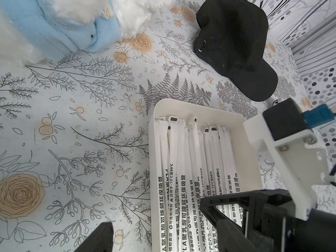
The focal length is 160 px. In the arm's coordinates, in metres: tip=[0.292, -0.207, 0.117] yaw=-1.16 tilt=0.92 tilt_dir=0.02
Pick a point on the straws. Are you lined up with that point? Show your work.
Straws: pixel (181, 168)
Where the gripper would land if lowered straight down: (122, 215)
Gap right in the picture ≈ 0.078 m
Gap up in the picture ≈ 0.057 m
Picture right, in the arm's axes = (cos(yaw), sin(yaw)) = (cos(-1.16), sin(-1.16)) = (0.399, -0.917)
Picture up, in the arm's axes = (-sin(yaw), cos(yaw)) = (0.917, 0.399)
Move = gap right * picture right + gap up * picture up = 0.078 * (0.399, -0.917) + 0.057 * (0.917, 0.399) = (0.083, -0.049) m
New position = tip + move = (0.292, -0.207) + (0.083, -0.049) = (0.375, -0.256) m
Distance to move = sqrt(0.083^2 + (-0.049)^2) = 0.096 m
Lined up (within 0.02 m)? 0.096 >= 0.02, so no
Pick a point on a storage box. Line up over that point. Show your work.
Storage box: pixel (249, 156)
Where the gripper would land if lowered straight down: (122, 215)
Gap right in the picture ≈ 0.203 m
Gap up in the picture ≈ 0.082 m
Picture right, in the arm's axes = (cos(yaw), sin(yaw)) = (cos(-1.16), sin(-1.16)) = (0.399, -0.917)
Picture up, in the arm's axes = (-sin(yaw), cos(yaw)) = (0.917, 0.399)
Move = gap right * picture right + gap up * picture up = 0.203 * (0.399, -0.917) + 0.082 * (0.917, 0.399) = (0.156, -0.153) m
New position = tip + move = (0.292, -0.207) + (0.156, -0.153) = (0.448, -0.360) m
Distance to move = sqrt(0.156^2 + (-0.153)^2) = 0.219 m
Lined up before the move (within 0.02 m)? 0.219 >= 0.02, so no
